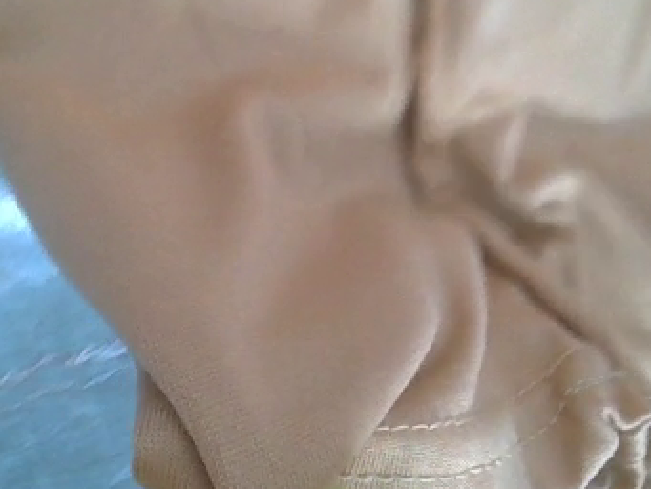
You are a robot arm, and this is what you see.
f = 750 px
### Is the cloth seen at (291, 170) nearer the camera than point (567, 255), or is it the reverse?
cloth seen at (291, 170)

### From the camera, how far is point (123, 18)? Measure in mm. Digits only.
125

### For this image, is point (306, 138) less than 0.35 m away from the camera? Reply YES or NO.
YES

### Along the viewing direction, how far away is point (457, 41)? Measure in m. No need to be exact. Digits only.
0.17

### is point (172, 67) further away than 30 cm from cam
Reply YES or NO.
NO

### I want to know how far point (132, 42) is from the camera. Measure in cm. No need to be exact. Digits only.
13

